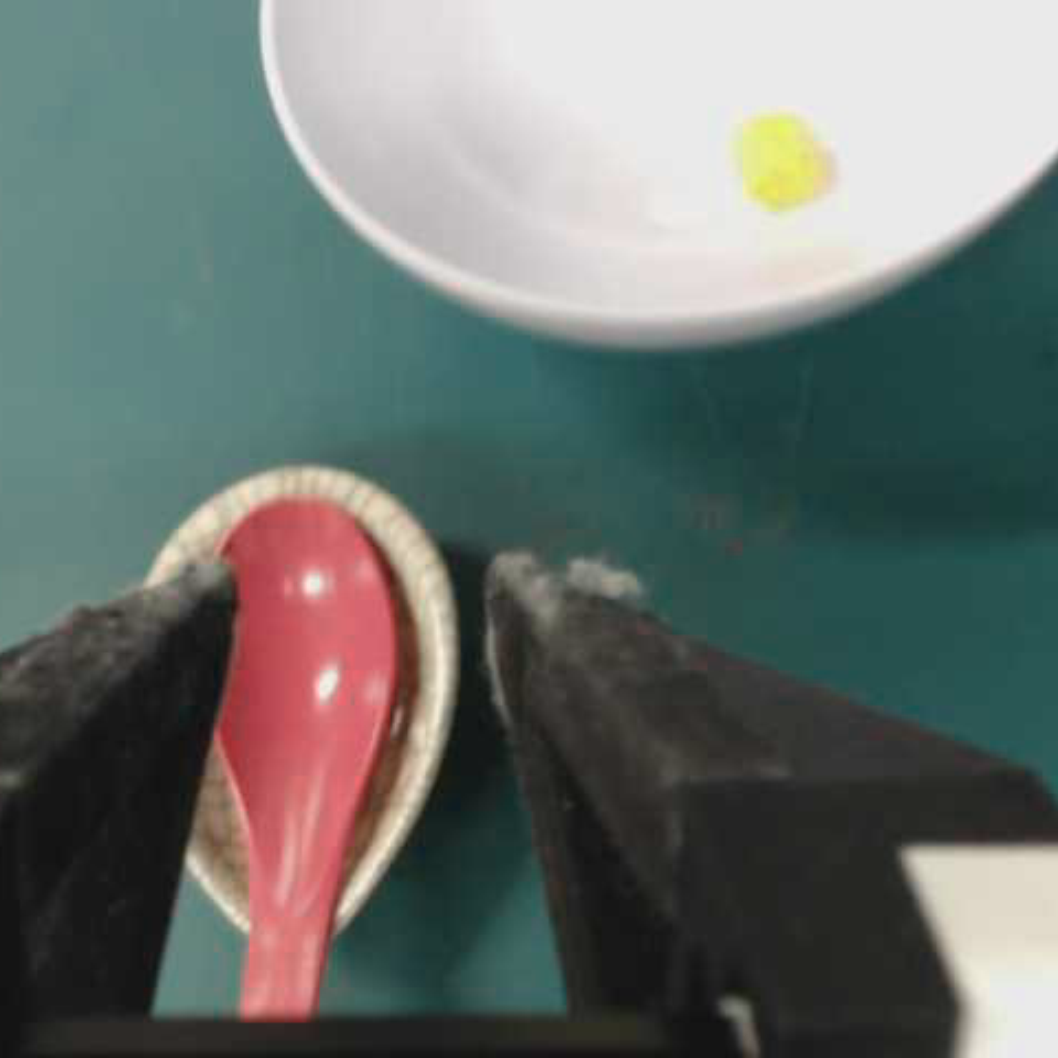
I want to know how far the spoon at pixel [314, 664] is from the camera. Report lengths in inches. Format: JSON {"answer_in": 10.4}
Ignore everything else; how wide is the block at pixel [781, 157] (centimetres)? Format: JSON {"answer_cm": 1.7}
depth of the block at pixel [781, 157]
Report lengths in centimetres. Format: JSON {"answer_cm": 28.5}
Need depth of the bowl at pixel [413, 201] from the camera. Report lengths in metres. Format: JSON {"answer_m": 0.272}
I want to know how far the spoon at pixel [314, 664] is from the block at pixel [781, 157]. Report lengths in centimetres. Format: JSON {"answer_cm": 13.7}
